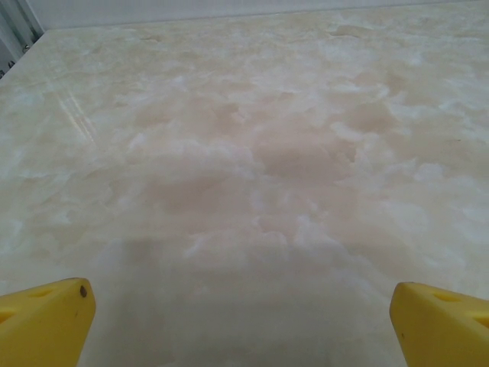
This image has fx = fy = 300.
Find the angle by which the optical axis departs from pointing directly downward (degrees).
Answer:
around 40 degrees
